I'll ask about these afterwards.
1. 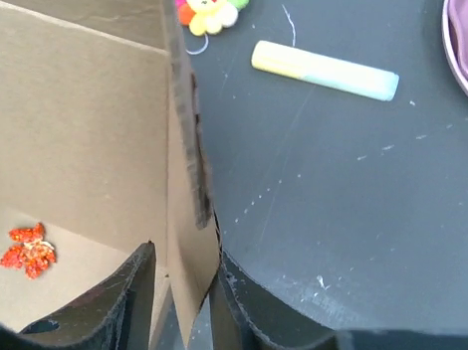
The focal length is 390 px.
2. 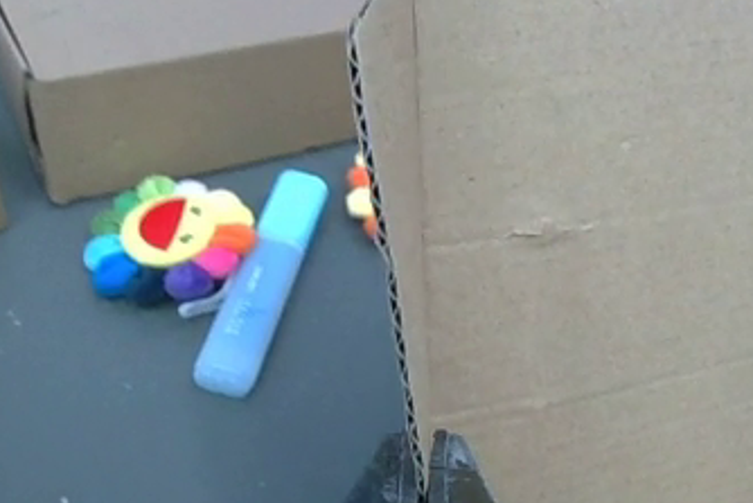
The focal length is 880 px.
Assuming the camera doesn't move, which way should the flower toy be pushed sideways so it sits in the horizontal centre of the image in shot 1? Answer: right
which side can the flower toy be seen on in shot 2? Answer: left
